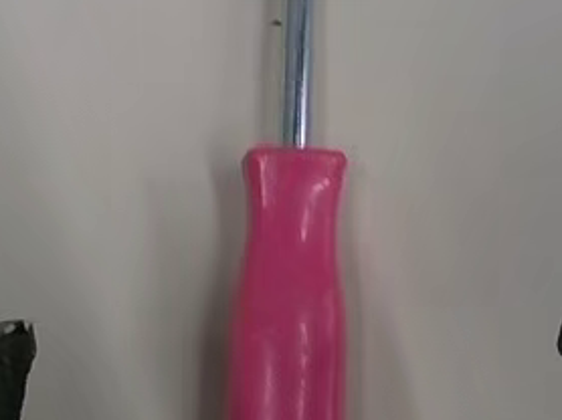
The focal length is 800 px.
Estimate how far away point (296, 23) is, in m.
0.152
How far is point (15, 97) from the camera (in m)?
0.159
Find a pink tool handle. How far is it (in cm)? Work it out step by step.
Pixel: (288, 320)
Opposite edges: (230, 401), (343, 406)
Span in the image = √((343 - 230)² + (406 - 401)²) = 113 px
Actual span ≈ 2.0 cm
Distance from the camera = focal length · actual span / span in the image = 800 · 2.0 / 113 = 14.2 cm
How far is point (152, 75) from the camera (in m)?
0.156
